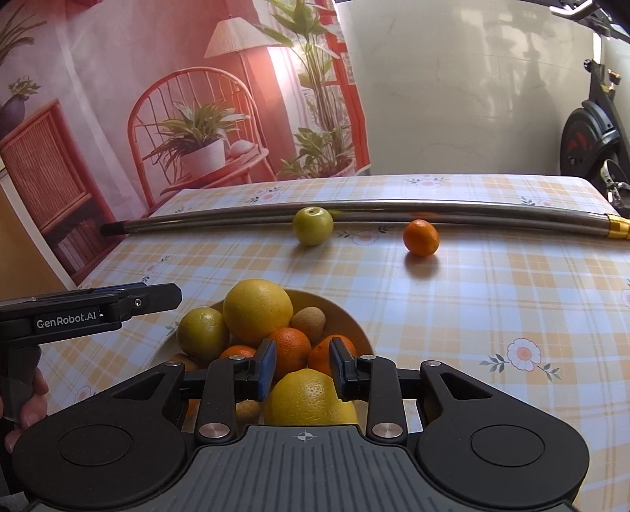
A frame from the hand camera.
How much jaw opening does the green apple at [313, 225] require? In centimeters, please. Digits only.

4.6

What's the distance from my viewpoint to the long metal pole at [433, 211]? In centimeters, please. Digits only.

30.9

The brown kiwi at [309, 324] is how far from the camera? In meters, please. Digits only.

0.226

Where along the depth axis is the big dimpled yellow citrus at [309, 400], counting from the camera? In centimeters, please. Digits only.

14.8

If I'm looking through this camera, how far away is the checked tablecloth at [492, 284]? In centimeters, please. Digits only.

23.4

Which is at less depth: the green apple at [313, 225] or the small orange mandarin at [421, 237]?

small orange mandarin

